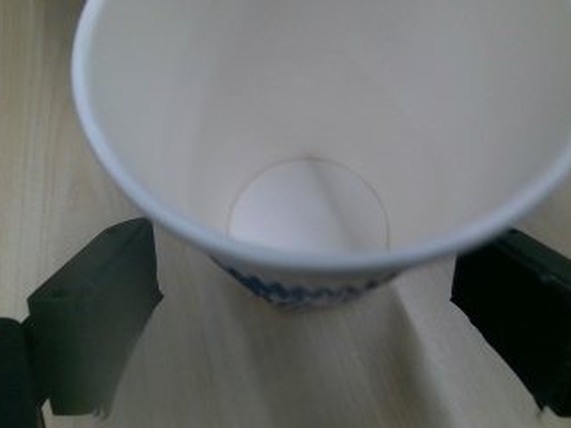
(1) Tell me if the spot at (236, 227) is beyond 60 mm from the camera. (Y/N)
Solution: Y
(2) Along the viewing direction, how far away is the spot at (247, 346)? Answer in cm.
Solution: Close to 12.7 cm.
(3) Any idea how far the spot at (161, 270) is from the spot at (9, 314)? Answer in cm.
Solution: Just about 5.5 cm.
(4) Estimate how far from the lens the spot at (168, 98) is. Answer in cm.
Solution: 9.6 cm from the camera.
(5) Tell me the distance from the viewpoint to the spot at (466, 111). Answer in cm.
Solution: 9.7 cm.
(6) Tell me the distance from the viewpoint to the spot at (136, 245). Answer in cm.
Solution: Maybe 8.0 cm.
